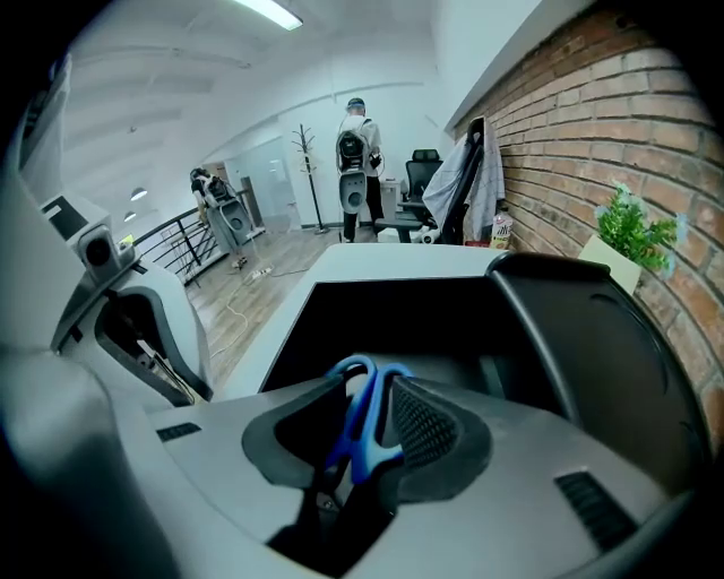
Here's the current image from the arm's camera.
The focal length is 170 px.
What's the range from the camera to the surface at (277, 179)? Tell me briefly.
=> Looks like 2710 millimeters.
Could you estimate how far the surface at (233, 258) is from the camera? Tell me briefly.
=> Somewhere near 2145 millimeters.
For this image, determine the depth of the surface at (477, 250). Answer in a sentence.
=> It's about 272 millimeters away.
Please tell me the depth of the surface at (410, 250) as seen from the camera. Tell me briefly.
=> About 291 millimeters from the camera.
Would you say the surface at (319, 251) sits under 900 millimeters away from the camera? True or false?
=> false
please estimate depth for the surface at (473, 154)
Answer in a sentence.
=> Its depth is about 619 millimeters.
